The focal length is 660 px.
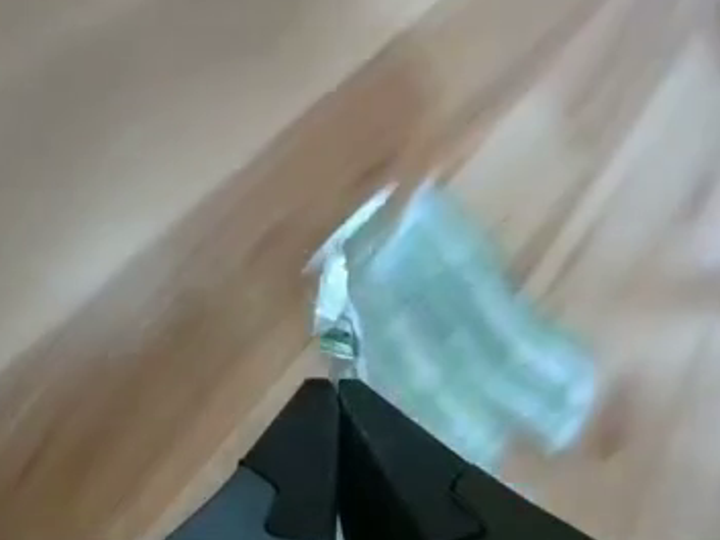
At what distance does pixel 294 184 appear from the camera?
0.17 metres

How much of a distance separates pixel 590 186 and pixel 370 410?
192 millimetres

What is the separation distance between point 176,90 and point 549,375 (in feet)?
0.49

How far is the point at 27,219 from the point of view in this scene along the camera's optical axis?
123 mm

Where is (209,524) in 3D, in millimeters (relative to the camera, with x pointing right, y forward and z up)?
(-14, 59, -24)

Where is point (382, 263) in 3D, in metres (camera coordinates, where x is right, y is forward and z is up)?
(0.005, 0.182, 0.001)

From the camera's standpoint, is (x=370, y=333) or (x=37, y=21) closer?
(x=37, y=21)

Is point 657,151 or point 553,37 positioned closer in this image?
point 553,37

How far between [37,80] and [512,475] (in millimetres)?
171

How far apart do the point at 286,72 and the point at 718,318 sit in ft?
0.77

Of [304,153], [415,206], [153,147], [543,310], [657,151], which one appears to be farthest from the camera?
[657,151]

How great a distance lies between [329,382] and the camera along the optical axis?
103 millimetres

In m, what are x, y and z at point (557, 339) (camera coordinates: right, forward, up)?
(0.066, 0.231, -0.024)

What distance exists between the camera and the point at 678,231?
29.7cm

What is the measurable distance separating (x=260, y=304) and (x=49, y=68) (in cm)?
6.9

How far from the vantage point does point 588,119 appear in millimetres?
261

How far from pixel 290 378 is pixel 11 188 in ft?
0.25

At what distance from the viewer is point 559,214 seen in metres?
0.24

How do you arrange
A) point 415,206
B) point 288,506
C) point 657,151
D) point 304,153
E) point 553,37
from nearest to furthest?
1. point 288,506
2. point 304,153
3. point 415,206
4. point 553,37
5. point 657,151

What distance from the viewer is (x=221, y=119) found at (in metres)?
0.16

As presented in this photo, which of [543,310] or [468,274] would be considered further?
[543,310]

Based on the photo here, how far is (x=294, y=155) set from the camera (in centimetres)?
16.9

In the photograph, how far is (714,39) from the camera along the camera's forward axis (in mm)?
343
